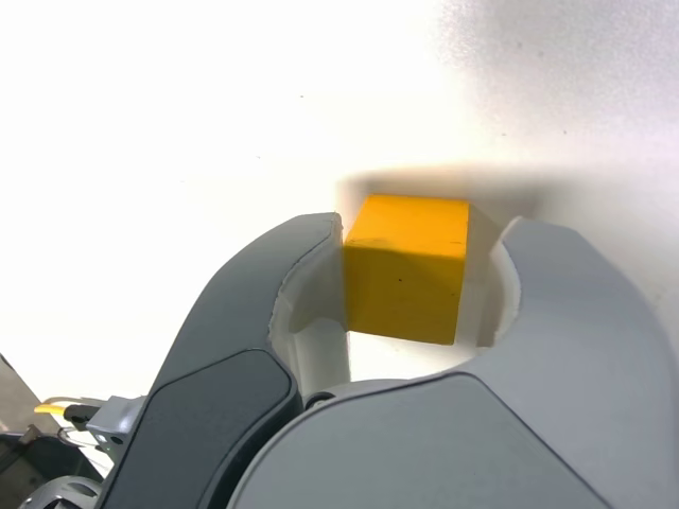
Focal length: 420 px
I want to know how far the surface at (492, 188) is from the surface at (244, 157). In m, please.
0.102 meters
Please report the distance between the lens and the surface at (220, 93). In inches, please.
6.5 inches
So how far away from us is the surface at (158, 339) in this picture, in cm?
27.5 centimeters
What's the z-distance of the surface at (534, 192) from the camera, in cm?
15.0 centimeters
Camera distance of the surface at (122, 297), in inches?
10.2 inches
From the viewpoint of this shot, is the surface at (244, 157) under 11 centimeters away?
No
